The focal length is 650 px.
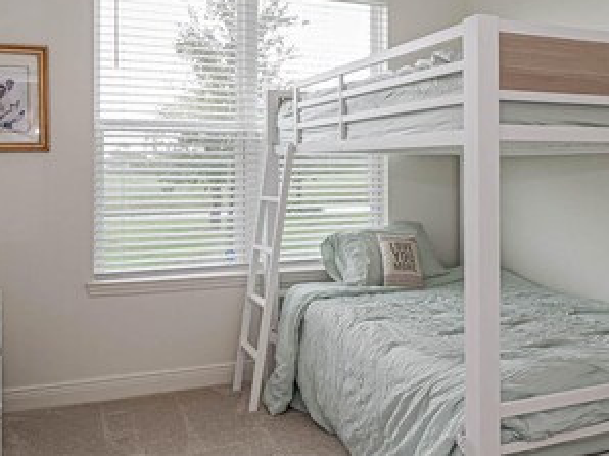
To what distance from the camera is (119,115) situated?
3.26 m

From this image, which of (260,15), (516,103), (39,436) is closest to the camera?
(516,103)

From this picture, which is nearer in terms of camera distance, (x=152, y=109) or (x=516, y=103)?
(x=516, y=103)

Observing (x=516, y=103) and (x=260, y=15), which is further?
(x=260, y=15)

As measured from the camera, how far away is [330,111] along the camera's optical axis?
273cm

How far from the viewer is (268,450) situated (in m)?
2.78

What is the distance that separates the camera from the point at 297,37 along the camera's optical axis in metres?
3.54

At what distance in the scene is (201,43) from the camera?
3.36 meters

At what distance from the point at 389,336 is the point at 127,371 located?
4.78 feet

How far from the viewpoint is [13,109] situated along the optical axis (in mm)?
3011

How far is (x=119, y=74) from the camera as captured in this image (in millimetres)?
3229

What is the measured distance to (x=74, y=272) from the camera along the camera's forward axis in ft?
10.6

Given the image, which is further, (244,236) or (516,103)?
(244,236)

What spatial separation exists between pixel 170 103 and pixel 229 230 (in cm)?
74

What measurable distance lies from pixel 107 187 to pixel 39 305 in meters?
0.63

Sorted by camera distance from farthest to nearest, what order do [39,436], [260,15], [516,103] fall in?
1. [260,15]
2. [39,436]
3. [516,103]

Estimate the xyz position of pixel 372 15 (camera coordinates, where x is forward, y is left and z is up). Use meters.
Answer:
(3.73, -0.40, 1.26)

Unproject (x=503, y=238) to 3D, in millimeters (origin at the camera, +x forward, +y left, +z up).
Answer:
(3880, -1180, -46)

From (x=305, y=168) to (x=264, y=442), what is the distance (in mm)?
1484

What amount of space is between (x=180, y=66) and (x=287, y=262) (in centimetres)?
120

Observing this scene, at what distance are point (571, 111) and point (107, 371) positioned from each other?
2.50 m

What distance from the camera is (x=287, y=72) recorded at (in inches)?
140

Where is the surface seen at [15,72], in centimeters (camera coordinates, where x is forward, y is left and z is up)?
(300, 134, 73)
